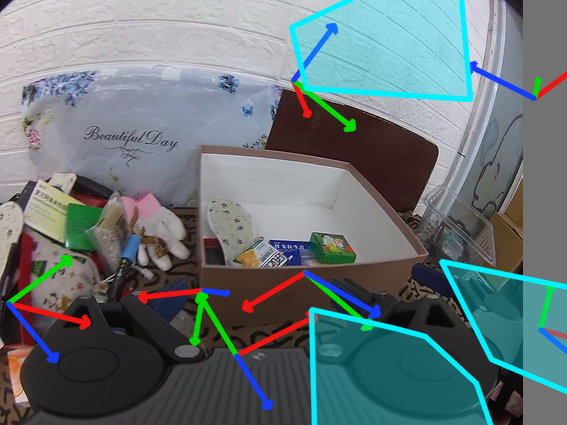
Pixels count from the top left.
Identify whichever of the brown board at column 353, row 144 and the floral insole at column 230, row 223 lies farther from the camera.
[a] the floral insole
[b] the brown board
[b]
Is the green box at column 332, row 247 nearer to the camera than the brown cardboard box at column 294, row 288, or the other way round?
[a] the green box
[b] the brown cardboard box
[b]
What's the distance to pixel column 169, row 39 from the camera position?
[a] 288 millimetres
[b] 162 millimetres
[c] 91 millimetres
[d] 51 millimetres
[a]
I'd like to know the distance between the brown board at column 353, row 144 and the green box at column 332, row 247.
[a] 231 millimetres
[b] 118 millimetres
[a]
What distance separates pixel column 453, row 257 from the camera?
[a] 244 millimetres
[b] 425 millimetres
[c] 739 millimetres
[b]
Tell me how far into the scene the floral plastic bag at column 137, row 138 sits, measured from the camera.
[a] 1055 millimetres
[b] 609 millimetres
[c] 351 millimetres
[c]
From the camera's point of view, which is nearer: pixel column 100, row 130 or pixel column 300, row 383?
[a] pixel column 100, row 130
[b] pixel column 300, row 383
[b]
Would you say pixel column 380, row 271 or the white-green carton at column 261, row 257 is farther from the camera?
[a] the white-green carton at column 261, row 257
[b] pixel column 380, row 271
[a]
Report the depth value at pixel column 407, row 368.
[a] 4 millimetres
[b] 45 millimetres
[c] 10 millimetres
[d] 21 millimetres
[b]
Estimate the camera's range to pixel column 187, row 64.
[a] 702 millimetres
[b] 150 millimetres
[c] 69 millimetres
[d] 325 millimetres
[d]
